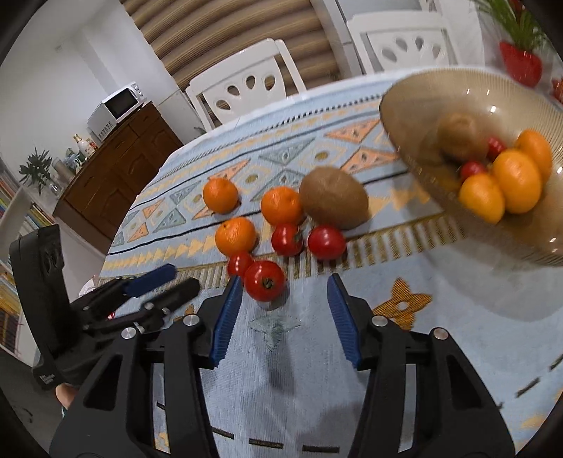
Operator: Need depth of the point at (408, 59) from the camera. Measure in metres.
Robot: Depth: 0.412 metres.
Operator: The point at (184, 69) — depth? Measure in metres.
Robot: Roughly 1.319 metres from the viewpoint.
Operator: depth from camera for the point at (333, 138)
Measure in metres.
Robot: About 0.268 metres.
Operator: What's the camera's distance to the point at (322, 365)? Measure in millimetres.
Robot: About 127 millimetres.
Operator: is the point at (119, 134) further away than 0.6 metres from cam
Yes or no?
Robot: yes
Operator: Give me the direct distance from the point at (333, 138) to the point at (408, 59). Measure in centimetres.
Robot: I get 50.1 centimetres.
